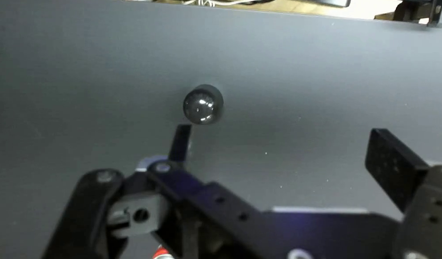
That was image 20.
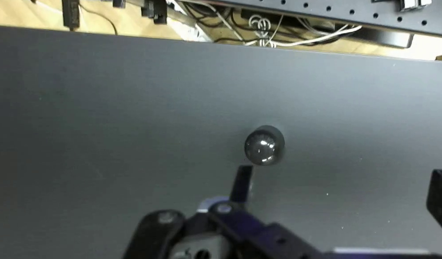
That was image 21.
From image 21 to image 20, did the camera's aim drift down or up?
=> down
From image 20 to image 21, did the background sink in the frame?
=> yes
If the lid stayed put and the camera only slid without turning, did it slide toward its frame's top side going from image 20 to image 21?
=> yes
